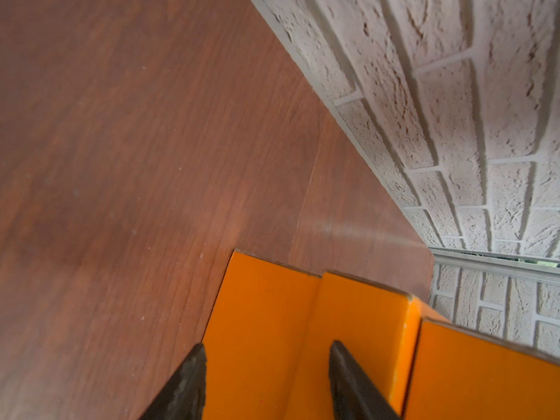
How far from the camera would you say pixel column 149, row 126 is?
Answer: Approx. 13.0 centimetres.
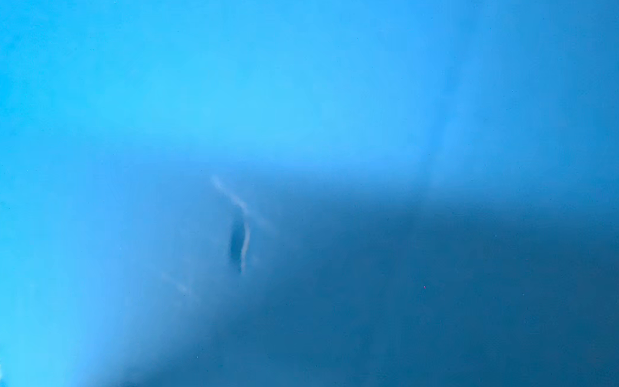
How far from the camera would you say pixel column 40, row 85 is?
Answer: Approx. 6.8 centimetres.
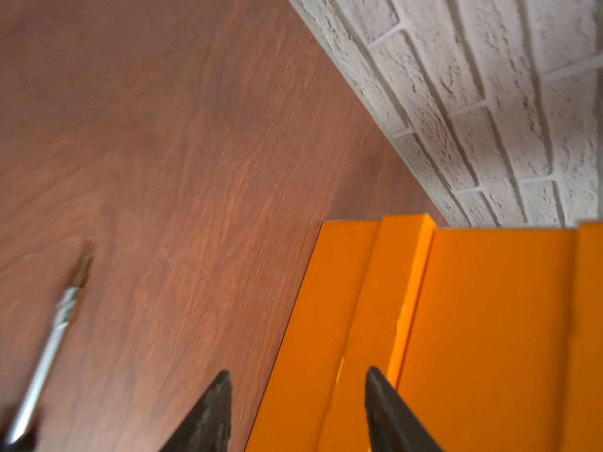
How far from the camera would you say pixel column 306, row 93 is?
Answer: Approx. 27.6 centimetres.
